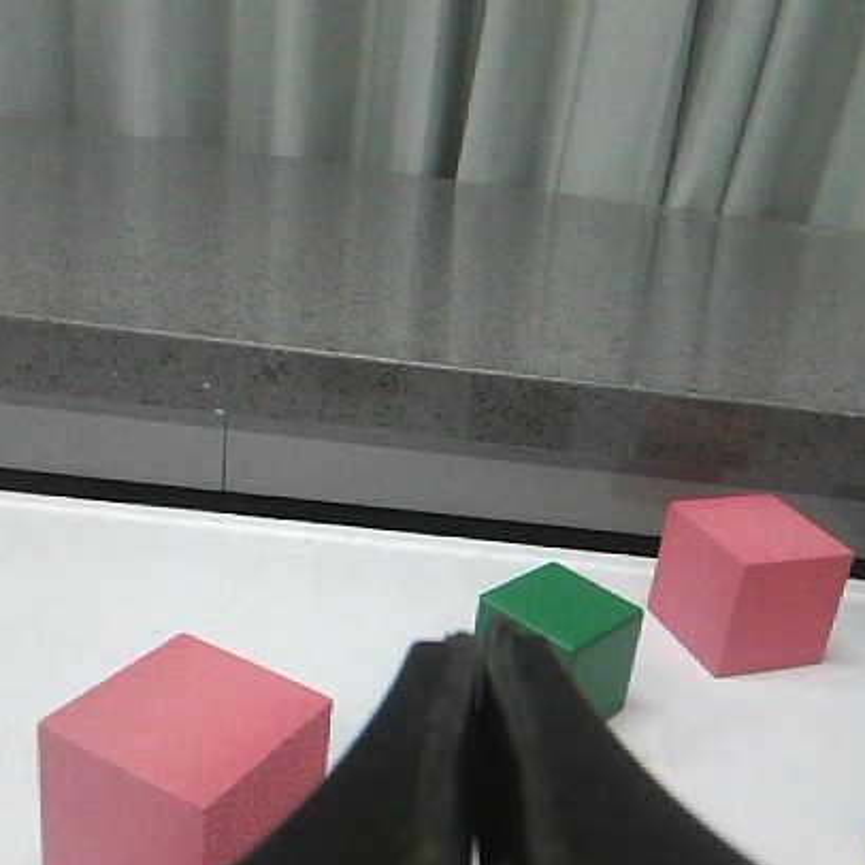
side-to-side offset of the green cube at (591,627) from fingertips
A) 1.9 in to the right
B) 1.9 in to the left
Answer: A)
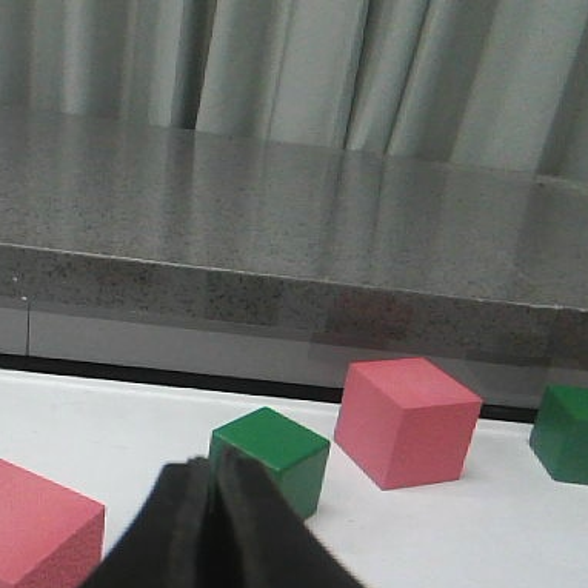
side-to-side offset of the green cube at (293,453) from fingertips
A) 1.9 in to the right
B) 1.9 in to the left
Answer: A)
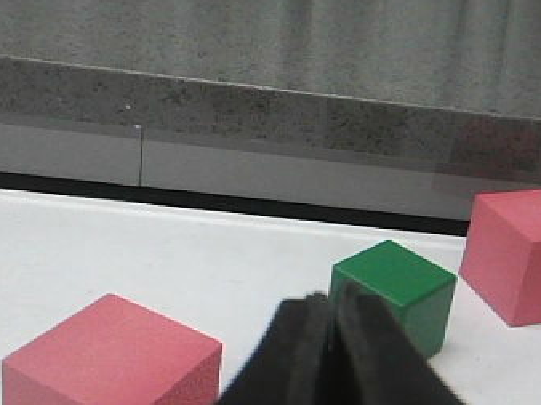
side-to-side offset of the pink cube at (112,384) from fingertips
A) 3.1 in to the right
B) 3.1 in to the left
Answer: B)
